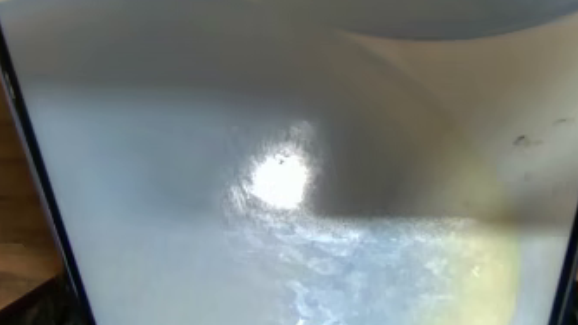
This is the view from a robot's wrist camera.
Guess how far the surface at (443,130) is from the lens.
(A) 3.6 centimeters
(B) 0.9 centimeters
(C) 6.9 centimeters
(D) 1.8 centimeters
C
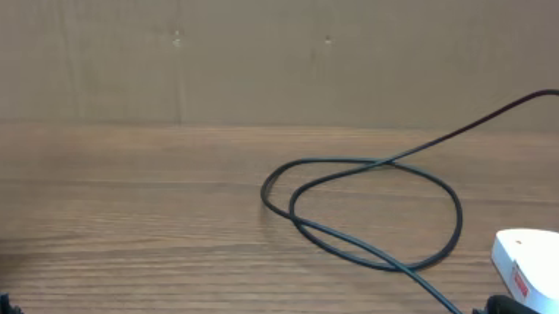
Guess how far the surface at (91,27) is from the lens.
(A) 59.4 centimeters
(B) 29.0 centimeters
A
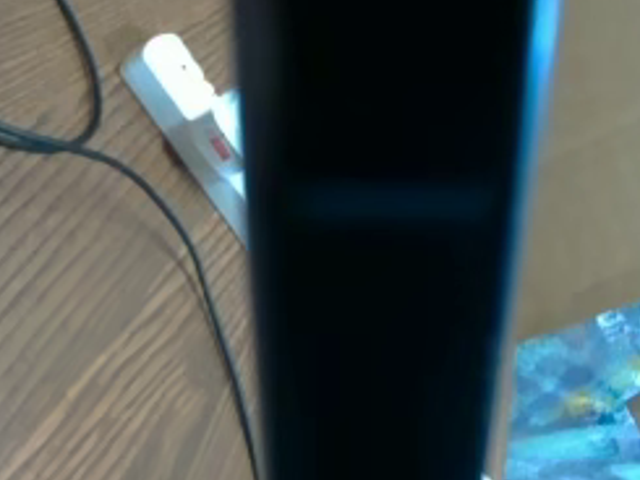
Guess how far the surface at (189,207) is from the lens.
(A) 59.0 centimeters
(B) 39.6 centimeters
A
